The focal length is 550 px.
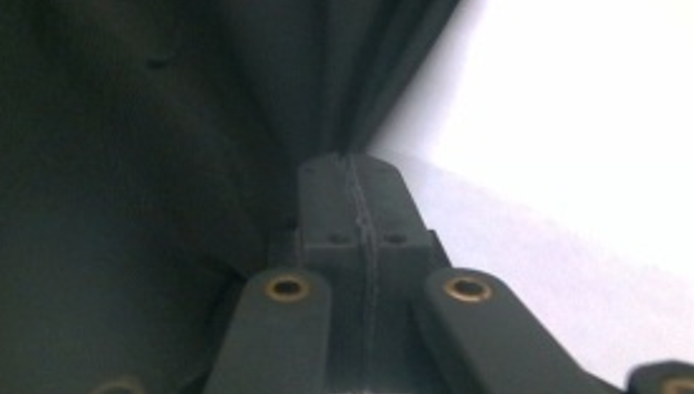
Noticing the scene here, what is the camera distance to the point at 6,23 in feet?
0.50

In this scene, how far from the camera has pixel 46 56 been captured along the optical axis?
0.14m

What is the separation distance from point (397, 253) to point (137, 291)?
62 millimetres

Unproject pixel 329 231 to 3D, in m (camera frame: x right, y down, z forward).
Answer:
(-0.003, 0.005, 0.081)

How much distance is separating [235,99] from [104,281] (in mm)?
50

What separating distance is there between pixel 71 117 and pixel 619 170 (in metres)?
0.13

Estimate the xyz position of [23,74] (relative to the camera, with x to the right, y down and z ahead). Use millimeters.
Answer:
(-91, -34, 145)

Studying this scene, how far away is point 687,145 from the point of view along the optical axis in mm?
126

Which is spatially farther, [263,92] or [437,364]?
[263,92]

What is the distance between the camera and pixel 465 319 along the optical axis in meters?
0.07

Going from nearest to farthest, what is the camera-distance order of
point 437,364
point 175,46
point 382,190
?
point 437,364, point 382,190, point 175,46

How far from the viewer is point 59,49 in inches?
5.68

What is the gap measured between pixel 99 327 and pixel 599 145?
0.11m

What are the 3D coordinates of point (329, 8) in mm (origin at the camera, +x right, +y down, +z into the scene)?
(-4, -45, 129)

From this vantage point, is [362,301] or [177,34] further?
[177,34]

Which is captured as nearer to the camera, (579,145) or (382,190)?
(382,190)

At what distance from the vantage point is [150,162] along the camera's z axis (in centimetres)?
12.5

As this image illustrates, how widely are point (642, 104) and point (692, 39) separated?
0.068 ft

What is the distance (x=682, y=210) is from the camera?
4.80 inches

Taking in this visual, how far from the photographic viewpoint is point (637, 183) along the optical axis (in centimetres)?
12.5

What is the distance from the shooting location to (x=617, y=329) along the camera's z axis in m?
0.12

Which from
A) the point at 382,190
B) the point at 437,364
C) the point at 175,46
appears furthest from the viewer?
the point at 175,46

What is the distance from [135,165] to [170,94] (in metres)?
0.02
